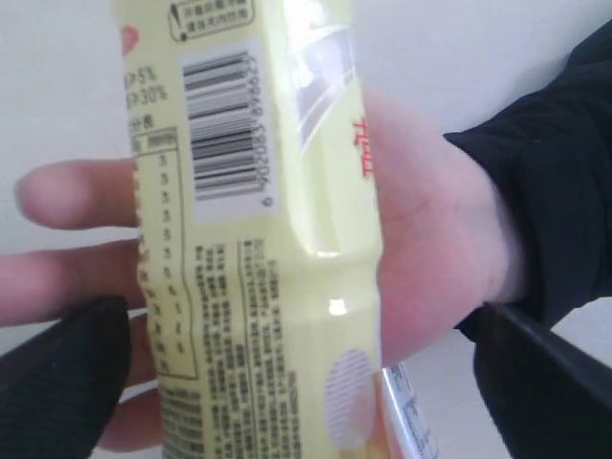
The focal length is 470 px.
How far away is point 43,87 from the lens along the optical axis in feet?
0.82

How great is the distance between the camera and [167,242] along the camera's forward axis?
85mm

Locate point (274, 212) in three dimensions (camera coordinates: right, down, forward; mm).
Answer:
(-5, 1, 80)

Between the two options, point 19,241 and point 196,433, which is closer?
point 196,433

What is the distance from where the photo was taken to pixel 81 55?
0.854 ft

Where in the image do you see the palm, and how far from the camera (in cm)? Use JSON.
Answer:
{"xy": [430, 240], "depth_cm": 12.8}

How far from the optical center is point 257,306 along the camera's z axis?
0.08 metres

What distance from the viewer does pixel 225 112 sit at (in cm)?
8.1

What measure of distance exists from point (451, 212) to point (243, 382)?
0.255 feet

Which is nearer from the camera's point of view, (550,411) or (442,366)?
(550,411)

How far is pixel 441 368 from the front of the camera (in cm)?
28.3

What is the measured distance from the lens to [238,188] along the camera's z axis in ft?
0.26

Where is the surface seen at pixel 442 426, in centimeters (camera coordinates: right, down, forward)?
(8.0, 12.6, 27.4)

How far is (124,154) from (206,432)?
19.8 cm

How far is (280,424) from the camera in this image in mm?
83

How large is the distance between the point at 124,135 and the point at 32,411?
0.20m

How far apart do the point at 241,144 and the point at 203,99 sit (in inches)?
0.41
